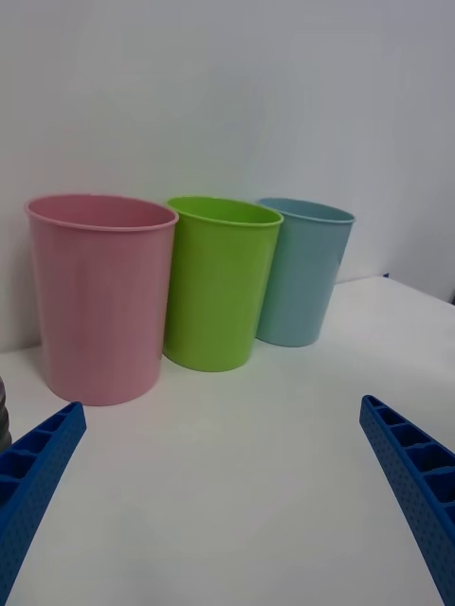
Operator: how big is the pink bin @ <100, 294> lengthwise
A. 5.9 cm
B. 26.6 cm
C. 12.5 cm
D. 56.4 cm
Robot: B. 26.6 cm
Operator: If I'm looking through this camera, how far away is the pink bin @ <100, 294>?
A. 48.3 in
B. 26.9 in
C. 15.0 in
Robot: C. 15.0 in
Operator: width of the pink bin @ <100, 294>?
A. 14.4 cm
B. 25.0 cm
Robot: A. 14.4 cm
